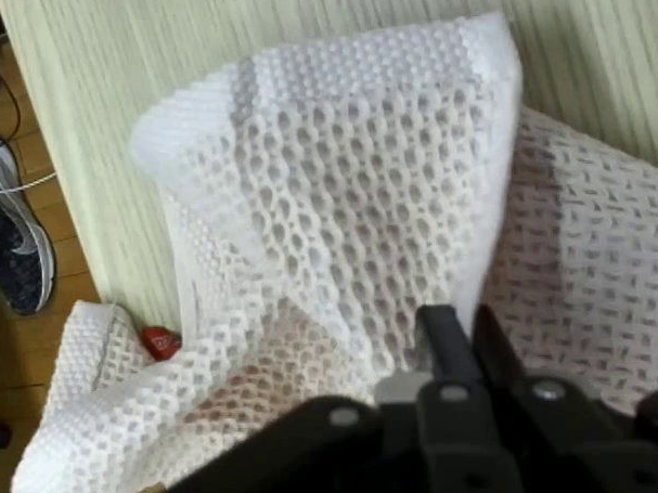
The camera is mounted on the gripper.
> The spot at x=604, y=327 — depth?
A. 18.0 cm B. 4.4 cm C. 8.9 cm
A
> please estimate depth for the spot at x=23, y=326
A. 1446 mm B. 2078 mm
A
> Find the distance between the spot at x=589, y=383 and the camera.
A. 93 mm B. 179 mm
B
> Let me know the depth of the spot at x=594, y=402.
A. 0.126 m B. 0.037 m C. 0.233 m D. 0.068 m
A
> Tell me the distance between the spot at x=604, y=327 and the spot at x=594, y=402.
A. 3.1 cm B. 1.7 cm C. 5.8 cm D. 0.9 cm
C
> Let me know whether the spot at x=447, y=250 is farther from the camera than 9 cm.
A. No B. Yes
B
